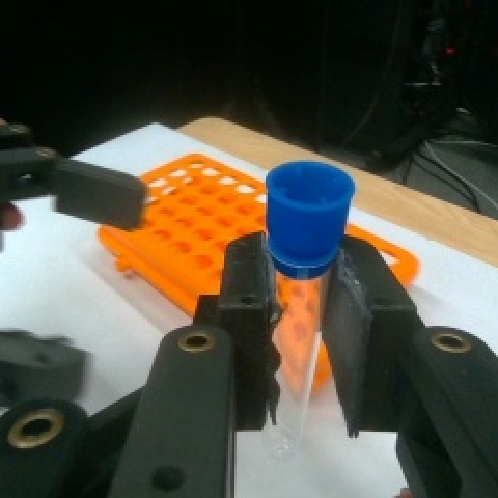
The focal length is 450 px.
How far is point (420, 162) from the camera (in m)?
1.799
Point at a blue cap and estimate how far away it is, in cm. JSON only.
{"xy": [310, 187], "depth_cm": 8.0}
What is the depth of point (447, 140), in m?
1.922
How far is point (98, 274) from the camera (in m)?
0.376
